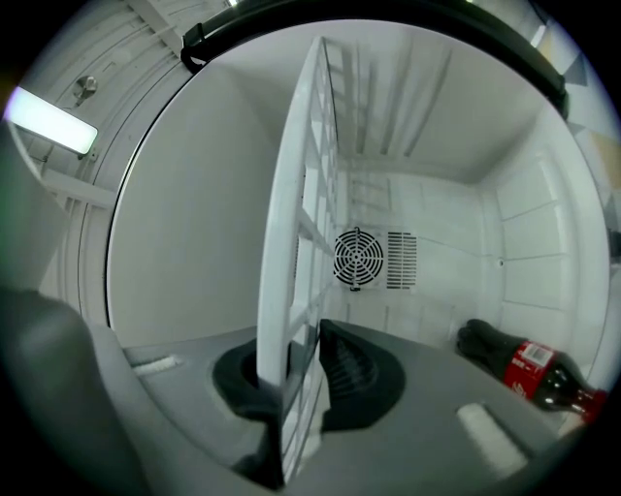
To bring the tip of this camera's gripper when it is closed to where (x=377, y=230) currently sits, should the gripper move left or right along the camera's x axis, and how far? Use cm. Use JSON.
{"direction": "right", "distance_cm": 11.0}

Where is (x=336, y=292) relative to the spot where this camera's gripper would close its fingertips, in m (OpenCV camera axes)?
(0.045, 0.019, 0.108)

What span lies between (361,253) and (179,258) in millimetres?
215

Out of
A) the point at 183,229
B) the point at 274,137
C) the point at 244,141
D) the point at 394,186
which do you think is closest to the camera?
the point at 183,229

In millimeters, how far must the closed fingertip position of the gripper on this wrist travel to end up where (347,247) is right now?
134

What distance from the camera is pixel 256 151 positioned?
0.168 m

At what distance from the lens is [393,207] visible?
21.5cm

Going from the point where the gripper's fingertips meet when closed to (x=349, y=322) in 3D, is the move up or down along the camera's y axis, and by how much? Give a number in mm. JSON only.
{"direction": "down", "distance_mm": 65}

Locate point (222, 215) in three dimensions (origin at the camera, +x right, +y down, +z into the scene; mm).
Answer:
(-91, -31, 134)

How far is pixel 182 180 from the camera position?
0.089 metres

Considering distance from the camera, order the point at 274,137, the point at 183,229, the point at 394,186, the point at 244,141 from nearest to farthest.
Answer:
1. the point at 183,229
2. the point at 244,141
3. the point at 274,137
4. the point at 394,186

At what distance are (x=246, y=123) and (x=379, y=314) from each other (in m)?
0.319

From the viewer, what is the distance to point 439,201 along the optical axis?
0.200 m

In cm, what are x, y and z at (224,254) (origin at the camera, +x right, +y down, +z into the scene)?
(-9.2, 1.0, 14.1)

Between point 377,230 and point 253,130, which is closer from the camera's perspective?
point 253,130

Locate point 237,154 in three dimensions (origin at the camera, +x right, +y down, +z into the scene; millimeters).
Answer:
(-84, -103, 139)

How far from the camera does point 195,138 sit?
0.089 m

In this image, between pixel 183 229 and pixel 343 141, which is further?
pixel 343 141

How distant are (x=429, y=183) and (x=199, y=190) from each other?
1.089ft

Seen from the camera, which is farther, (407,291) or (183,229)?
(407,291)

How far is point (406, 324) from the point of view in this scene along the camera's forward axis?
0.613ft

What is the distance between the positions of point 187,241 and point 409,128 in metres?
0.291

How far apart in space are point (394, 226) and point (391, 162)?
0.114m

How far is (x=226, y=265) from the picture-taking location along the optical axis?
0.144 metres

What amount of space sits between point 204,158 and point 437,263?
1.079 feet

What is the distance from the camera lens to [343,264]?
21.3 centimetres

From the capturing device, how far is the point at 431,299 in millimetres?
184
